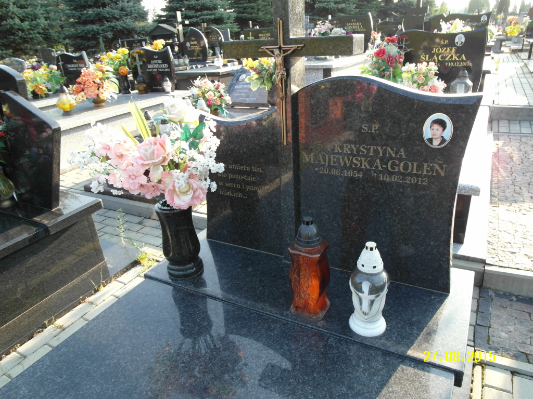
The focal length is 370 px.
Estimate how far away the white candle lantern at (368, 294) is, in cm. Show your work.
Endpoints: (370, 241), (368, 336)
Physical size ≈ 29.3 cm
Size in the image = √((370 − 368)² + (336 − 241)²) = 95 px
Depth = focal length × physical size / size in the image = 370 × 29.3 / 95 = 114.1 cm
